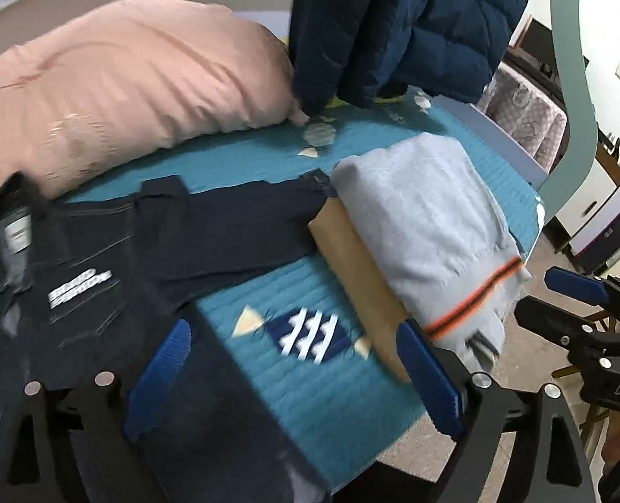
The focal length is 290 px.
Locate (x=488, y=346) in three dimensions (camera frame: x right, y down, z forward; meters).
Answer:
(0.204, 0.108, 0.266)

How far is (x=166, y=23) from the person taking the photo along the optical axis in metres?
0.32

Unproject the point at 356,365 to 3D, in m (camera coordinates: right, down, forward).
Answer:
(0.058, 0.140, 0.327)

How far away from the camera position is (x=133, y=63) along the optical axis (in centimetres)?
28.8

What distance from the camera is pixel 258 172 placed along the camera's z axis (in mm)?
473

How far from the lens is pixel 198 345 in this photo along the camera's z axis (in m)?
0.30

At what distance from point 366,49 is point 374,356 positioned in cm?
41.9

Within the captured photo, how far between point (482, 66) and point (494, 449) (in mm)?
726

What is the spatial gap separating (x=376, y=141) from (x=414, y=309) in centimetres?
45.3

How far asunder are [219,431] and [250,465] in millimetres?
50

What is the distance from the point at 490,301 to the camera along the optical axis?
0.30 metres

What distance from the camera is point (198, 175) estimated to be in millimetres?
437

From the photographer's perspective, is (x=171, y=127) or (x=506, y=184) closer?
(x=171, y=127)

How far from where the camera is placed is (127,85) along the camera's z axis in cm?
29.1

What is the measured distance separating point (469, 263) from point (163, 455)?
0.41m

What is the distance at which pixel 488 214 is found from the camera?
1.125 ft

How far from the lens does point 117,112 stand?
0.30 m

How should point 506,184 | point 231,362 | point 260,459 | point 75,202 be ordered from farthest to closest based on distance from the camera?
point 506,184 → point 75,202 → point 231,362 → point 260,459

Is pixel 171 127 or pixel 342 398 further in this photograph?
pixel 171 127

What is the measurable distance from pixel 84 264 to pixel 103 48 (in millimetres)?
334

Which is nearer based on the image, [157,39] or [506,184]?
[157,39]

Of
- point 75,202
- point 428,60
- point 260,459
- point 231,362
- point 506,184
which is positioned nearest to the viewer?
point 260,459

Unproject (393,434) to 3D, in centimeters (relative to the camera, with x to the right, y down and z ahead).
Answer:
(10.7, 22.8, 29.3)
